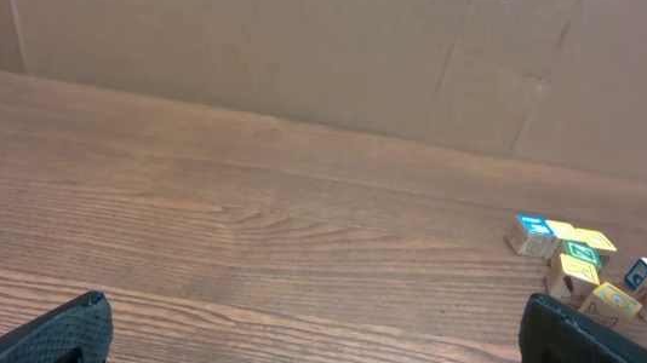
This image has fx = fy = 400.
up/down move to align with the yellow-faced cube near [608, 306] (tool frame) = Down 17 cm.
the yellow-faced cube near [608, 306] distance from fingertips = 34 cm.
